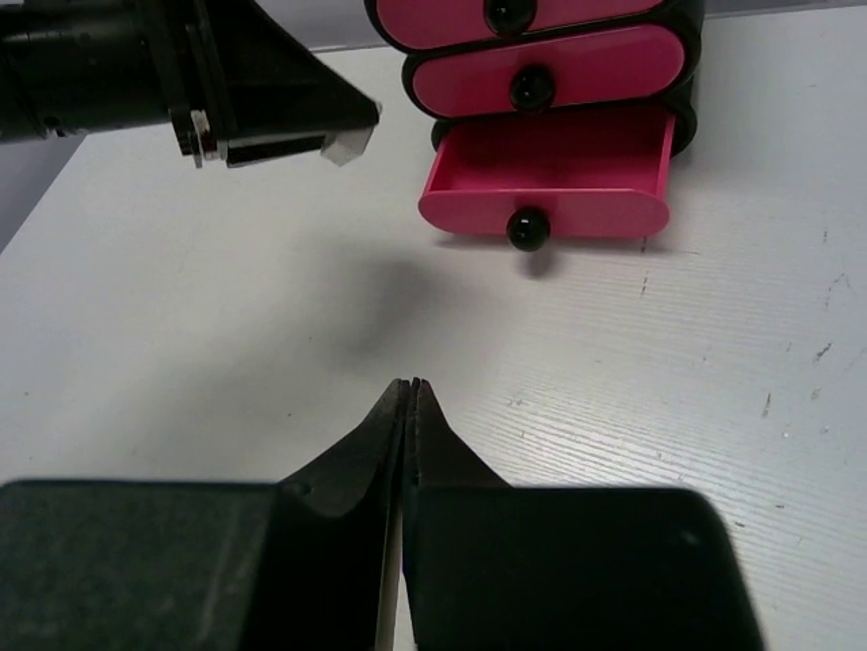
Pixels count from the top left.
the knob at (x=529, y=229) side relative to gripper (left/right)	right
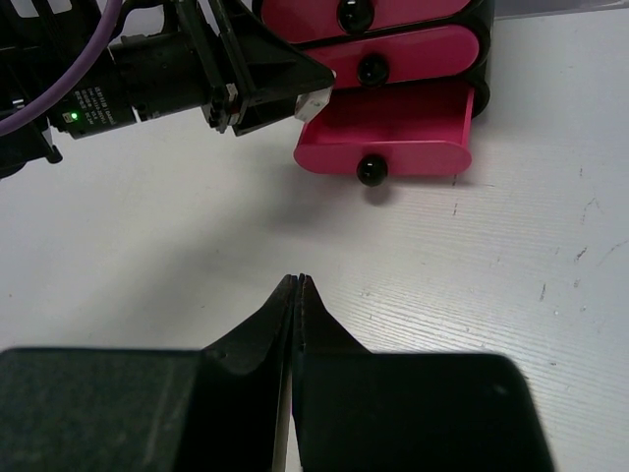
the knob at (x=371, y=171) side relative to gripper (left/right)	right
